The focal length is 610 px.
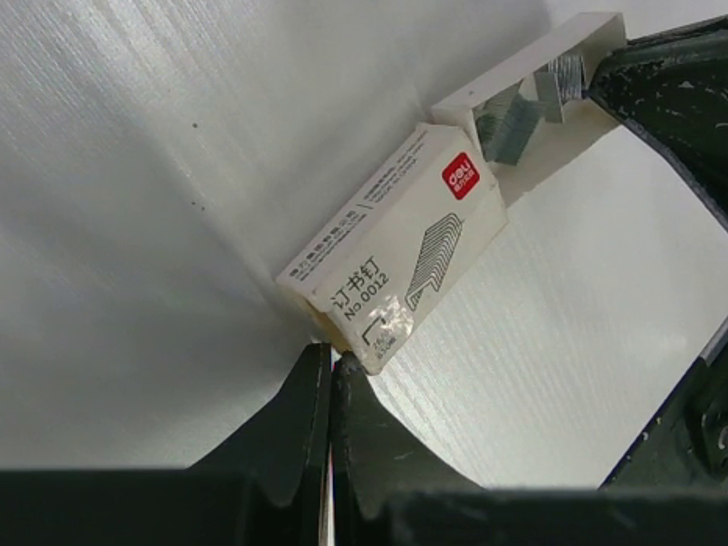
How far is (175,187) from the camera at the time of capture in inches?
4.61

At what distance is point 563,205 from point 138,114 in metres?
0.14

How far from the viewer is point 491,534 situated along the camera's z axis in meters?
0.03

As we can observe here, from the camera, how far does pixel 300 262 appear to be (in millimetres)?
136

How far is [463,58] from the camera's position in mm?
155

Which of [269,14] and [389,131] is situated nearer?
[269,14]

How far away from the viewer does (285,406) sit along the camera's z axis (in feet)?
0.34

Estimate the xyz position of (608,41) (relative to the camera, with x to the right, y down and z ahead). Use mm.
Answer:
(62, -59, 159)

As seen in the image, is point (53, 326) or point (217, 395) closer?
point (53, 326)

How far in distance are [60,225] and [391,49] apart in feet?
0.27

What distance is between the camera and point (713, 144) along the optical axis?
0.15 m

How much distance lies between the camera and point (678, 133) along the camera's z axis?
0.15m

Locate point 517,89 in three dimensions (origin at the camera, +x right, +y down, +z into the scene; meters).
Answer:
(0.037, -0.044, 0.151)

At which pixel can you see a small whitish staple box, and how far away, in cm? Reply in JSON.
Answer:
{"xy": [403, 248], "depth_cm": 13.5}

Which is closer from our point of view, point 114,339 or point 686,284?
point 114,339

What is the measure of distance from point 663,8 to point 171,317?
18.2 centimetres

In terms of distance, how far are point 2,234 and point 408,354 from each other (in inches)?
4.19

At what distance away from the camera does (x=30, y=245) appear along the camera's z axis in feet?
0.34
